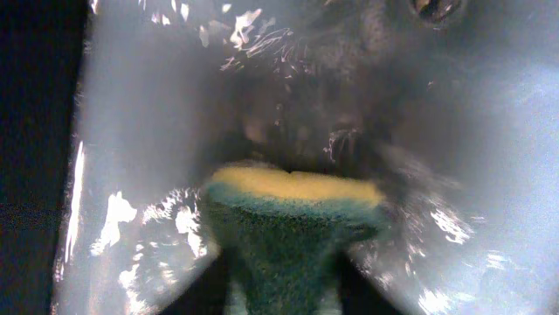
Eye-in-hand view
The spot at pixel <438, 241> — depth?
A) 10cm
B) 19cm
A
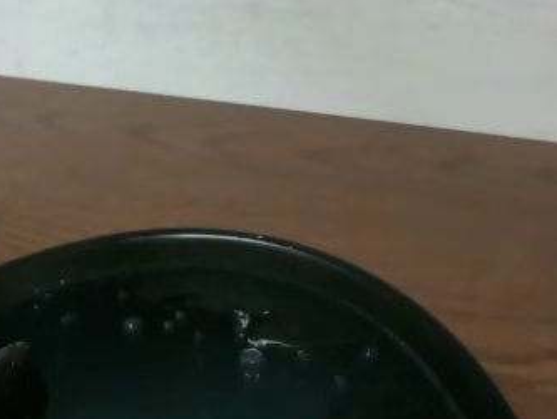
The spot at pixel <512, 232> — depth?
A) 22cm
B) 44cm
B
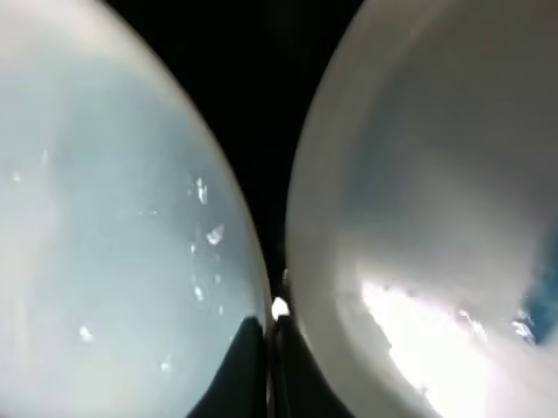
The spot at pixel <23, 48> — depth?
A) 3cm
B) 19cm
C) 6cm
D) 11cm
D
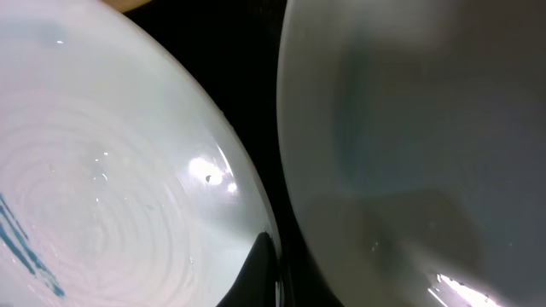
The spot at pixel <100, 98> — depth?
A) 5cm
B) 11cm
B
